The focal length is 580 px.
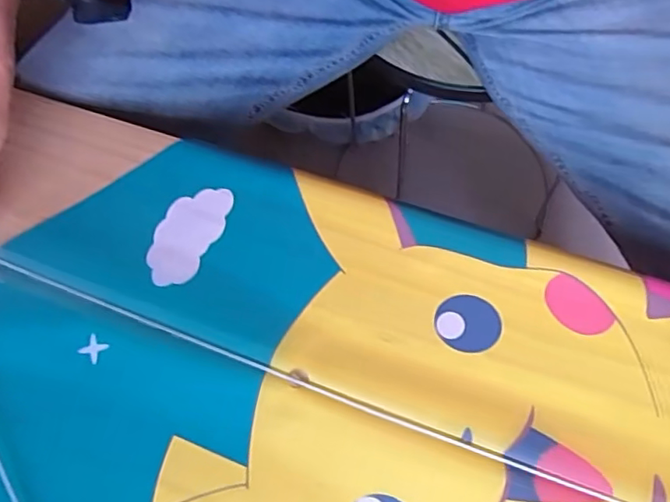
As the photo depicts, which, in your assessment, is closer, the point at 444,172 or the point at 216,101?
the point at 216,101

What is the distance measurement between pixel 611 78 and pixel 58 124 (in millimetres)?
382

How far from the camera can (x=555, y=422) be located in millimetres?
298

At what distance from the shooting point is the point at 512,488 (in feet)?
0.94

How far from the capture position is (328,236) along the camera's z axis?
0.36m

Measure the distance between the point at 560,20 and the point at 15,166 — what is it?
0.39m

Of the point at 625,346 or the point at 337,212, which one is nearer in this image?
the point at 625,346

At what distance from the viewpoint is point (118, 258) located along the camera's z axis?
369 mm

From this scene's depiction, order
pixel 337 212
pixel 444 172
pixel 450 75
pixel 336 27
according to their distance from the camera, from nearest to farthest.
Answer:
pixel 337 212 < pixel 336 27 < pixel 450 75 < pixel 444 172

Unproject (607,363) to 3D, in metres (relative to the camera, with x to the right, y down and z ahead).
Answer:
(0.152, 0.063, 0.312)

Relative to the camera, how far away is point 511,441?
297 mm

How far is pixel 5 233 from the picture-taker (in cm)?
38.2

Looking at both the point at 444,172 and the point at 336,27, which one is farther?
the point at 444,172

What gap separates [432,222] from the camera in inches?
13.93

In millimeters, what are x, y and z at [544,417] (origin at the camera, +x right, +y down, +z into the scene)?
(112, 89, 300)

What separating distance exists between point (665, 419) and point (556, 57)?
26.1 cm

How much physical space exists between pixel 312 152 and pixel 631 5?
62.9cm

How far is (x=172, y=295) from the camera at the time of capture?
0.35 meters

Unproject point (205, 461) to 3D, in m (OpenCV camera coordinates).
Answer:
(-0.069, 0.112, 0.312)

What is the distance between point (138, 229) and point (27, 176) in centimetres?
9.0

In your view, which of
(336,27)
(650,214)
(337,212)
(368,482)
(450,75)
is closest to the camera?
(368,482)

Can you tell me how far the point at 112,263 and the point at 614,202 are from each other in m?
0.35

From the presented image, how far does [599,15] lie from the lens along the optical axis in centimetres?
39.5
